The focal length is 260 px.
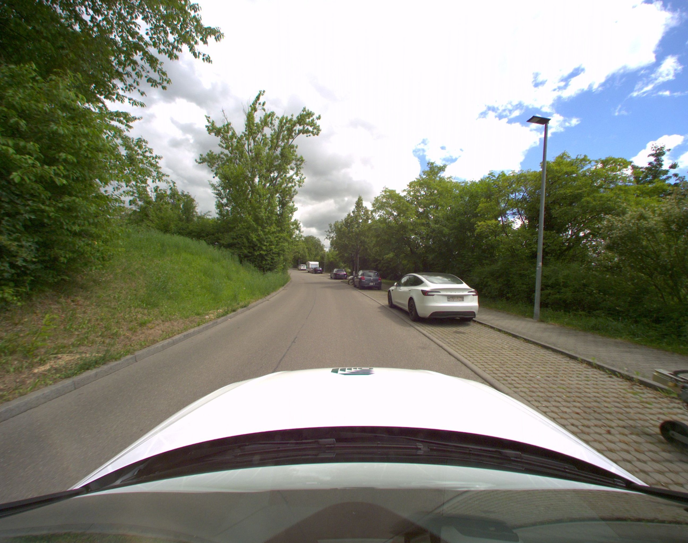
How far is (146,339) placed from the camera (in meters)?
5.12

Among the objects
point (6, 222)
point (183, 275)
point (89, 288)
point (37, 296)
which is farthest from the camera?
point (183, 275)

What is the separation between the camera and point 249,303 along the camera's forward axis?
34.6 feet

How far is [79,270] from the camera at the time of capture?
612 cm

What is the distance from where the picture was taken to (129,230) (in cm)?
617

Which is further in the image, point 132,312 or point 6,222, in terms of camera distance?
point 132,312

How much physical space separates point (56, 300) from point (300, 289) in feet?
49.7

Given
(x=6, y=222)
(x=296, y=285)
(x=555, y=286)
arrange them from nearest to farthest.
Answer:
(x=6, y=222), (x=555, y=286), (x=296, y=285)

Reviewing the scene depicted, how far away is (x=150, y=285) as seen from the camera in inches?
316

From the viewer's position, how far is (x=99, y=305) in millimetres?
5514

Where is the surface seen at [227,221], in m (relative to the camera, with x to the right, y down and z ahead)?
(-10.33, -4.10, 21.92)

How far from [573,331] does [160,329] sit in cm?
954

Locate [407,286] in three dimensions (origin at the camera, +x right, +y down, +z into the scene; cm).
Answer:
(195, 55, 851)

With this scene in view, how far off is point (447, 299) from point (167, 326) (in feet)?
22.9

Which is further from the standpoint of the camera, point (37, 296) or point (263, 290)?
point (263, 290)

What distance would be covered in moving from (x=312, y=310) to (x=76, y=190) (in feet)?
23.1

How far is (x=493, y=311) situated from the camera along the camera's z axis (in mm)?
9251

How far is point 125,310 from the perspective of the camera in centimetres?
575

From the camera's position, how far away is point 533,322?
24.1 ft

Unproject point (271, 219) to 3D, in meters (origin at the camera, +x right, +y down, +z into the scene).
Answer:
(-6.31, -4.08, 21.14)

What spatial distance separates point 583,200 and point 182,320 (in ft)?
39.5

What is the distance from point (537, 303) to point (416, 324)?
538cm

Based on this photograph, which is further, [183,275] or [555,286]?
[183,275]
